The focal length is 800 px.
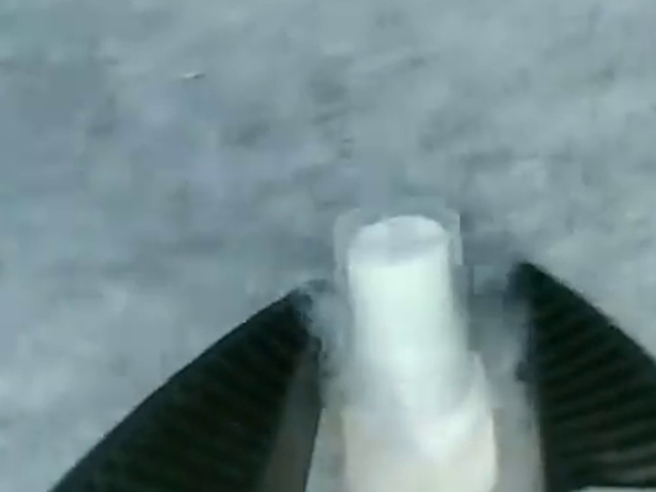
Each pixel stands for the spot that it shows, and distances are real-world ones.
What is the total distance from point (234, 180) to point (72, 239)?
0.03 m

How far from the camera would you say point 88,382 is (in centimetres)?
13.5

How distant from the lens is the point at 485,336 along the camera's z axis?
0.399 feet

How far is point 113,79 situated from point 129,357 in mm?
46

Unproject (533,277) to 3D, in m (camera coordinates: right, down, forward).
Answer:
(0.030, 0.005, 0.116)

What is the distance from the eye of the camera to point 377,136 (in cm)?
10.9

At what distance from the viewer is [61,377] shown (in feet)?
0.44

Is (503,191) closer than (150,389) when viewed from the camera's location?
Yes

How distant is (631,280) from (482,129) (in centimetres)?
3.3

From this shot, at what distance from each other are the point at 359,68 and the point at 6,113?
0.05 meters

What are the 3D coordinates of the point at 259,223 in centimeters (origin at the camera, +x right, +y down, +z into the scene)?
(-1.0, -0.3, 11.7)

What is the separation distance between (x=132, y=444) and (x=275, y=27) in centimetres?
5.3

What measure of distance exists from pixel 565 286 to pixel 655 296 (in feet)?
0.05

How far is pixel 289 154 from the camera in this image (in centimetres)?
11.2

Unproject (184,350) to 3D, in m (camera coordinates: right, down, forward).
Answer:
(-0.022, 0.016, 0.130)

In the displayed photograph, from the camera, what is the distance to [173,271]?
4.83 inches

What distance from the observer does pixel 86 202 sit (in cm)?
11.8

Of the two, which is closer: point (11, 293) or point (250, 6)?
point (250, 6)

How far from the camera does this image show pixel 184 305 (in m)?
0.13

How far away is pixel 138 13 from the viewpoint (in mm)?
104
